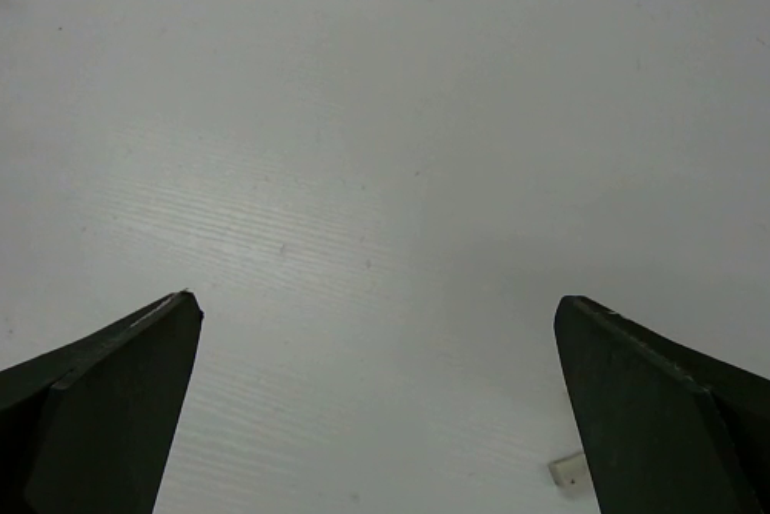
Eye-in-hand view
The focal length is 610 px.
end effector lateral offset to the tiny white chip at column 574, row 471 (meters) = 0.107 to the right
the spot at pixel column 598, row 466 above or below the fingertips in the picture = below
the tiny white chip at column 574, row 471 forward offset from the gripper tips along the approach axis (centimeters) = 2.9
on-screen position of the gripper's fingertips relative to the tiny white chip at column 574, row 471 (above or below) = above
